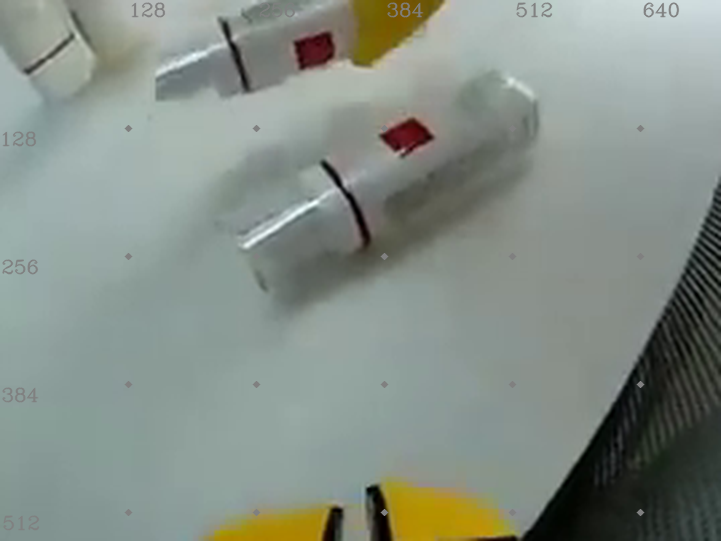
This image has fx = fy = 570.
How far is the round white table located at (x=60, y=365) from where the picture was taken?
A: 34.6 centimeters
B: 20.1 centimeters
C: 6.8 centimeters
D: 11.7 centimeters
B
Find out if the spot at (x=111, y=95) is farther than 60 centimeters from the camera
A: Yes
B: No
B
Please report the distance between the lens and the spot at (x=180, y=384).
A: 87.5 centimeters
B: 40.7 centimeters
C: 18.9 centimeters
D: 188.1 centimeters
C
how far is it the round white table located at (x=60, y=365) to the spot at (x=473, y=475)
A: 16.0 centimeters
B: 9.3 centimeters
A
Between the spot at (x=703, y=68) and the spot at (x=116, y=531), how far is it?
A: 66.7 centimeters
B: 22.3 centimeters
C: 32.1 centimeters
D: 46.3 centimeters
C
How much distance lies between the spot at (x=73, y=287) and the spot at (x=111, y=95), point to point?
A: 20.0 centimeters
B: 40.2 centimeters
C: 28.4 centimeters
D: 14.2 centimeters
D
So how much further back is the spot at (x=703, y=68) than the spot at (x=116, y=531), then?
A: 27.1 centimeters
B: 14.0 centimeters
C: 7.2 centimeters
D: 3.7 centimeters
C
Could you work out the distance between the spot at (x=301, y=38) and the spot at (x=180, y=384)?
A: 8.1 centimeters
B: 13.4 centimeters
B
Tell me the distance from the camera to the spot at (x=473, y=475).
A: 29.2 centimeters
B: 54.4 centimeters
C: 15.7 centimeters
C
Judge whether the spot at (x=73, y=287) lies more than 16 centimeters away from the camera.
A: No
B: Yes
B
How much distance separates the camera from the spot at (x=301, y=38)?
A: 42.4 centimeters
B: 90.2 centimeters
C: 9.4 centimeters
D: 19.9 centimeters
D
